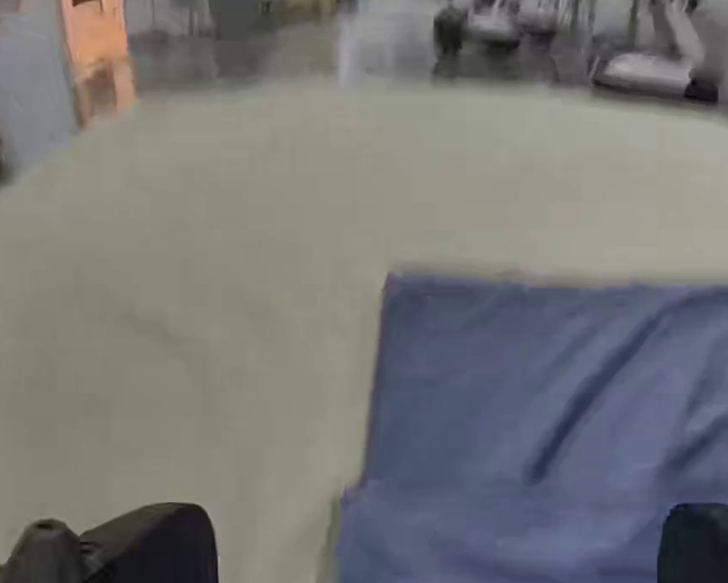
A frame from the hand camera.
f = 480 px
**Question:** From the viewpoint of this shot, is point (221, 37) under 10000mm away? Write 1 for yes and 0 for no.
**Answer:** 1

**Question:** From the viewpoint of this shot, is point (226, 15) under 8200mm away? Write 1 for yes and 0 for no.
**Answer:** 1

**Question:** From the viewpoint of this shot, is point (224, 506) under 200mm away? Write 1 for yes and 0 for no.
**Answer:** 0

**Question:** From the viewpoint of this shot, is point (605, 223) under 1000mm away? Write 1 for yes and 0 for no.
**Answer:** 1

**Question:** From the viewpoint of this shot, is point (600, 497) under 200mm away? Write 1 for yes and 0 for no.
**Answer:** 0

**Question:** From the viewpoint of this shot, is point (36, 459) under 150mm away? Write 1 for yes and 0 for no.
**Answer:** 0

